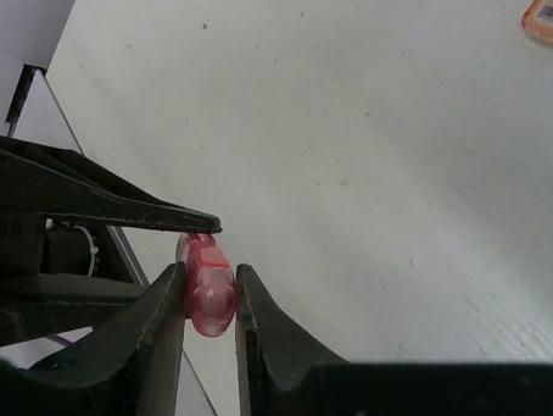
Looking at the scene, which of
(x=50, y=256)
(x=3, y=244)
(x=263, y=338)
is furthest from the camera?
(x=50, y=256)

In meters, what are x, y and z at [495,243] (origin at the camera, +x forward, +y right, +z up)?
(0.251, 0.110, -0.018)

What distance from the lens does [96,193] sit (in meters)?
0.152

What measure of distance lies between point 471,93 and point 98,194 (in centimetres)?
20.4

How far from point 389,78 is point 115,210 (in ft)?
0.660

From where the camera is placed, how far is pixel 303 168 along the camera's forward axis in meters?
0.332

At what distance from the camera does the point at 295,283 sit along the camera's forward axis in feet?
1.082

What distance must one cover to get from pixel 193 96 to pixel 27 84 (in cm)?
38.6

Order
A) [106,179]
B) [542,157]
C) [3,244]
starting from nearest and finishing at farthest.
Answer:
[3,244], [106,179], [542,157]

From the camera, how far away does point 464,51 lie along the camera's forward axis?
0.879 feet

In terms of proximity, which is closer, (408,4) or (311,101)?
(408,4)

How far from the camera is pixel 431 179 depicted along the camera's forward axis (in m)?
0.275

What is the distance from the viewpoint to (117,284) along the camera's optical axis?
18.4cm

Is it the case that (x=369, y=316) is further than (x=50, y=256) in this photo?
No

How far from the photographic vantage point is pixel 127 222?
0.157 metres

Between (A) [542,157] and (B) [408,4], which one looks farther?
(B) [408,4]

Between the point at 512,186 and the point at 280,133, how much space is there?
158 mm

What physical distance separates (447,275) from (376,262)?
4.2 cm

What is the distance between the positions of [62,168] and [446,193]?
0.646ft

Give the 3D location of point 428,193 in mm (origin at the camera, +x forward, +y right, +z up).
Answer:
(276, 84, 8)

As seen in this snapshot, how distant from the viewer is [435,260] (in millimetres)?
270

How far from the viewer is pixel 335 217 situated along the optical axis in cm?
31.3

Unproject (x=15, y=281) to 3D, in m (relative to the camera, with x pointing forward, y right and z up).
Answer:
(0.161, -0.093, -0.026)
